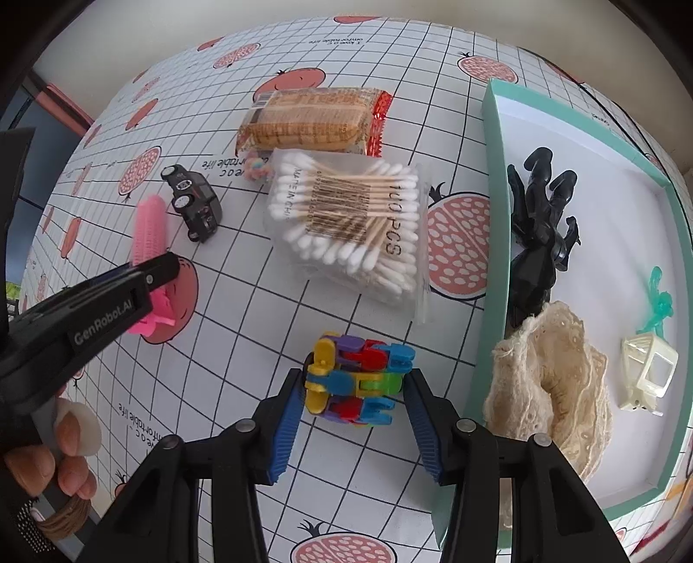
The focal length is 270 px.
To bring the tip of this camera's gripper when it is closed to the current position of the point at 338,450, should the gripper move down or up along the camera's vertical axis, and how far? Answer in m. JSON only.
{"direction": "down", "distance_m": 0.039}

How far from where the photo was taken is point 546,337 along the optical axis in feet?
0.357

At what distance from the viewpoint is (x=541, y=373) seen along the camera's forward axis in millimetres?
98

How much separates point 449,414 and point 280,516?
4.95 inches

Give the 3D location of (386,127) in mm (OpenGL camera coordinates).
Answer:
(25, 124, -156)

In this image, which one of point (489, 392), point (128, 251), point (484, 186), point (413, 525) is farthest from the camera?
point (128, 251)

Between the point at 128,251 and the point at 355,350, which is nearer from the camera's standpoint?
the point at 355,350

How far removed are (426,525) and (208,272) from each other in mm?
205

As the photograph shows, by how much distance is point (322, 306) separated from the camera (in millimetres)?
140

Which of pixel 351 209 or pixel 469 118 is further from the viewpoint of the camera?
pixel 469 118

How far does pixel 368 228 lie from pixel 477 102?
167 millimetres

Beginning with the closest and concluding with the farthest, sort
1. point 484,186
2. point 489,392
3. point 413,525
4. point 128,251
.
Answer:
1. point 489,392
2. point 413,525
3. point 484,186
4. point 128,251

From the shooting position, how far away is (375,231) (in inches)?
4.51

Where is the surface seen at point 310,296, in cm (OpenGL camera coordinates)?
(-2.2, 0.5, -14.1)

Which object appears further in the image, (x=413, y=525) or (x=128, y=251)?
(x=128, y=251)

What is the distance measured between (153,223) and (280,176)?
0.371 feet

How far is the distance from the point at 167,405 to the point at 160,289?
79 millimetres

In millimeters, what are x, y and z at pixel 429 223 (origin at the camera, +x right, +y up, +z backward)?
(44, 46, -140)

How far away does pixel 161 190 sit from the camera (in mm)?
178

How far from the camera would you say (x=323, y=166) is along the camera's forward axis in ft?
0.382

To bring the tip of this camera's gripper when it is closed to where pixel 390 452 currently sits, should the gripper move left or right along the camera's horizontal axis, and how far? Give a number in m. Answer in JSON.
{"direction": "right", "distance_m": 0.019}

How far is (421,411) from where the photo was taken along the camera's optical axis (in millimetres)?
90

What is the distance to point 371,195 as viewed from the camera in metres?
0.117

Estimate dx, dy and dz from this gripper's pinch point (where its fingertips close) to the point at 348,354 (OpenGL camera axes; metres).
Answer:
(-0.002, 0.017, 0.023)

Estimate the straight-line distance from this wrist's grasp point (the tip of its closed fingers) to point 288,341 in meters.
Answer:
0.040

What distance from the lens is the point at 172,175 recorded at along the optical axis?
0.136 m

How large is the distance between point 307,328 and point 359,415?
55 millimetres
